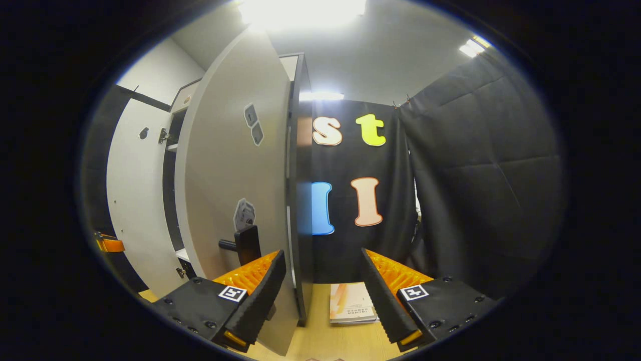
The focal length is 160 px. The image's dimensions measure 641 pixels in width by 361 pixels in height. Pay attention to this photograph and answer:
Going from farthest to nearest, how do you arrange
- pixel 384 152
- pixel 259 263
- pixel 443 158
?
pixel 384 152
pixel 443 158
pixel 259 263

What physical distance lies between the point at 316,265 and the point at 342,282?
0.740 feet

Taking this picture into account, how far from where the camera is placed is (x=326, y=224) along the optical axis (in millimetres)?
767

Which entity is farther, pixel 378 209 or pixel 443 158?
pixel 378 209

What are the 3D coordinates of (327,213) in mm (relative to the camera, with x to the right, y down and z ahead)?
(29, 169, 783)

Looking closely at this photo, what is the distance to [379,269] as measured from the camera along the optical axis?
100mm

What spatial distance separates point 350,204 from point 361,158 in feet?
1.029

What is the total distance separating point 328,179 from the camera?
33.89 inches

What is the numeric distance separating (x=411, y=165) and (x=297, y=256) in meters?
0.876

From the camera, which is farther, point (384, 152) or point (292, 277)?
point (384, 152)

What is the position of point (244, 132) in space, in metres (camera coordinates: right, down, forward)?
(-0.094, -0.070, 0.167)

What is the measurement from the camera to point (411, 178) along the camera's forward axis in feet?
2.793

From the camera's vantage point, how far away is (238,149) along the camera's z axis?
15.9cm

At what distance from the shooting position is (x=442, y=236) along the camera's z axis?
550mm

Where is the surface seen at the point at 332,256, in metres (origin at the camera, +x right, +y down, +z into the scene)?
(0.058, 0.468, 0.807)

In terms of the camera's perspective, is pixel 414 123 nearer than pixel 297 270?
No

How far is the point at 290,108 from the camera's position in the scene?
31.3 centimetres

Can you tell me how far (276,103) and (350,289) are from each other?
2.601 feet

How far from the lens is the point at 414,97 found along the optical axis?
73.0 cm

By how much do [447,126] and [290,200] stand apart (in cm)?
75.2

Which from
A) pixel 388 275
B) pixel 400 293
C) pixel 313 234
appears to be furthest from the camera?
pixel 313 234

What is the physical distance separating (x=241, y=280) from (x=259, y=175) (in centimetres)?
16.1

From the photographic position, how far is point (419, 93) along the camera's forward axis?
0.670m
